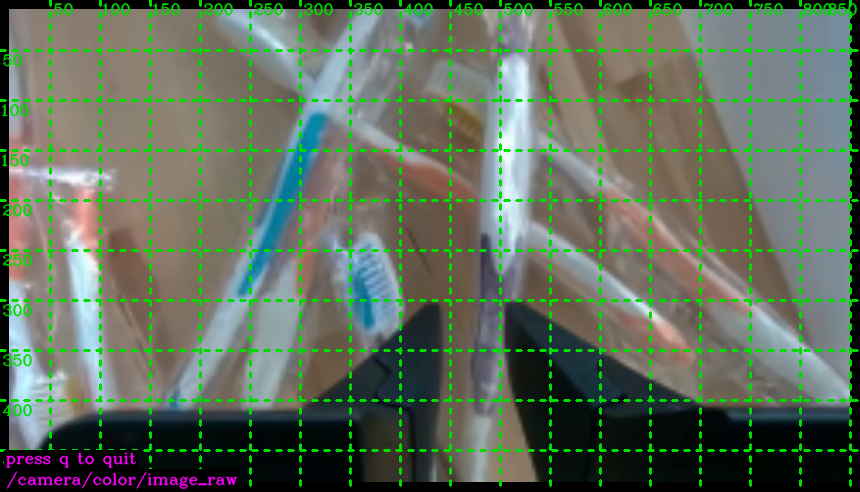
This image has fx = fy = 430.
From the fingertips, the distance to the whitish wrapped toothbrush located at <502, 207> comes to 3.3 cm.
